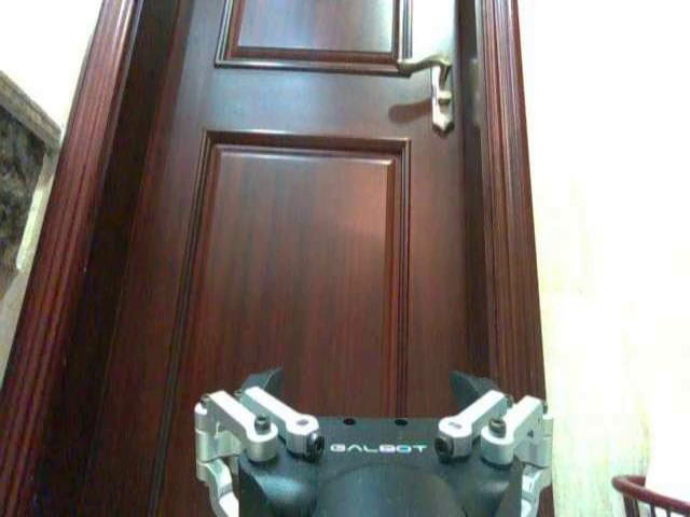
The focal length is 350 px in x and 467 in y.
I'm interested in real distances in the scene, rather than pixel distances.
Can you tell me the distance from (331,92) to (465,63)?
297 millimetres

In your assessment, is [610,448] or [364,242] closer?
[610,448]

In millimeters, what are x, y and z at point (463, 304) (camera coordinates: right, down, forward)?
(215, 60, 669)

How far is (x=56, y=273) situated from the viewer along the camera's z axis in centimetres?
58.1

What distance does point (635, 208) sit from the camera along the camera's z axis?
60.3 centimetres

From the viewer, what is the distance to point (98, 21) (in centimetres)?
70.1

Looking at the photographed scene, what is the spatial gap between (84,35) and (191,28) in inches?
8.42

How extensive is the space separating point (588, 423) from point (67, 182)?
2.994 ft

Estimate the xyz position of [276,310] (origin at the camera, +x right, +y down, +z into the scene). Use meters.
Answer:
(-0.144, 0.070, 0.680)

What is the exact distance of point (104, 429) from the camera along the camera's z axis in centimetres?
63.0

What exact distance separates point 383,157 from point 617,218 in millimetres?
431

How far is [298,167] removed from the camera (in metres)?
0.75

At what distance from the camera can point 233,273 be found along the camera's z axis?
27.48 inches

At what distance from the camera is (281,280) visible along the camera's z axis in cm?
69.4

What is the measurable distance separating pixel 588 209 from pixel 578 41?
0.28 metres

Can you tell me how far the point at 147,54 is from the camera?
0.74 metres

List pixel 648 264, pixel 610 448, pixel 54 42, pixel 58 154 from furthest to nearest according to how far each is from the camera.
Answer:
1. pixel 54 42
2. pixel 58 154
3. pixel 648 264
4. pixel 610 448

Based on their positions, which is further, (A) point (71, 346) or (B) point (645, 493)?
(A) point (71, 346)

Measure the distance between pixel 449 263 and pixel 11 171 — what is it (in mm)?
766

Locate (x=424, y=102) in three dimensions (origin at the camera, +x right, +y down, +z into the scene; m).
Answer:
(0.163, -0.266, 0.776)

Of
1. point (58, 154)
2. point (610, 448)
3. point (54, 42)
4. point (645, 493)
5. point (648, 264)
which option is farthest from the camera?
point (54, 42)

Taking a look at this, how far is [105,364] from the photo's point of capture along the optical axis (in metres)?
0.65
